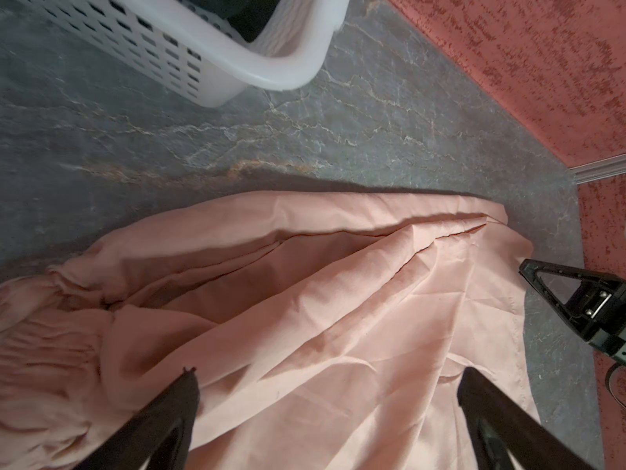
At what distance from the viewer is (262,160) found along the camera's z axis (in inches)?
8.89

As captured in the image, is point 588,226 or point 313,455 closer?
point 313,455

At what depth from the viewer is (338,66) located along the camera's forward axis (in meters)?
0.282

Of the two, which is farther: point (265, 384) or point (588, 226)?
point (588, 226)

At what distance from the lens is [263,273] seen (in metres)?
0.191

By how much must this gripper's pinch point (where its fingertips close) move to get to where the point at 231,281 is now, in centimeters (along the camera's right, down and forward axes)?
(-5.9, -2.1, 8.8)

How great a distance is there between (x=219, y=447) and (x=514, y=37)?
57.7 centimetres

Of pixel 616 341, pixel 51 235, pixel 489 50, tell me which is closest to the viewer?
pixel 51 235

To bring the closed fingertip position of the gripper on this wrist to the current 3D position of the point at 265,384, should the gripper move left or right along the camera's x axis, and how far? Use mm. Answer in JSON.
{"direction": "left", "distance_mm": 30}

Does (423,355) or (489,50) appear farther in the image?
(489,50)

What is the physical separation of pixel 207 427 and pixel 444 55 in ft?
1.637

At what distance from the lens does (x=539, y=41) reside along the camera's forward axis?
14.92 inches

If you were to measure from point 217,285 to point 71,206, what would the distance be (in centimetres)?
9.3

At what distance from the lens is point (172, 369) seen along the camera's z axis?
11.5 cm

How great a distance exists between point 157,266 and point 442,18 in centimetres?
47.6

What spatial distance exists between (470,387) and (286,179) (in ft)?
0.629

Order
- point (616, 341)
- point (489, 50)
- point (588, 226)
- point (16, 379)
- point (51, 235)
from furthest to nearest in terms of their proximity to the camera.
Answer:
1. point (588, 226)
2. point (489, 50)
3. point (616, 341)
4. point (51, 235)
5. point (16, 379)

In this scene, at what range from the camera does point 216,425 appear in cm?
12.6

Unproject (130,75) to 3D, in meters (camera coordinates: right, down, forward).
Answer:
(-0.123, -0.101, 0.187)

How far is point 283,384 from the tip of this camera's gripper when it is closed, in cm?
6.8

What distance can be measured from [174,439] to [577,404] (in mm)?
715

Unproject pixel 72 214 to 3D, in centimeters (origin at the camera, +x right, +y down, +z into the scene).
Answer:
(-14.0, -1.1, 16.4)

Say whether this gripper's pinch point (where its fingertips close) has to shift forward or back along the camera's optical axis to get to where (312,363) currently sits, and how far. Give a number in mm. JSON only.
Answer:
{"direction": "forward", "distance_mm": 70}

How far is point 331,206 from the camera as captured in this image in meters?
0.220

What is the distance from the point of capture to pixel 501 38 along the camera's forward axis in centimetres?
38.5

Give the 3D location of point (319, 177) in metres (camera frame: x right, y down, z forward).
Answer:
(0.008, -0.051, 0.252)

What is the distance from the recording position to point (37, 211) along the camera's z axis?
157 mm
